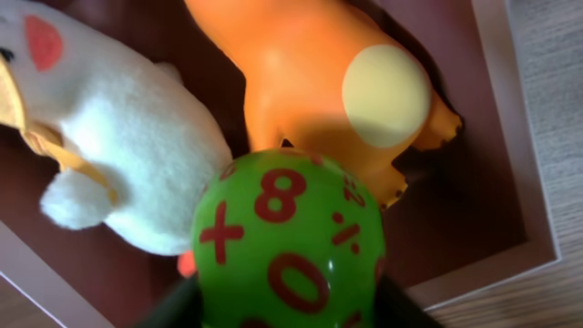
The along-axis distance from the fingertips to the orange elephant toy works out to 4 cm.
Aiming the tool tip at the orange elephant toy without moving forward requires 2 cm to the right and 5 cm up.
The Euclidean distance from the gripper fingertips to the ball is 3 cm.
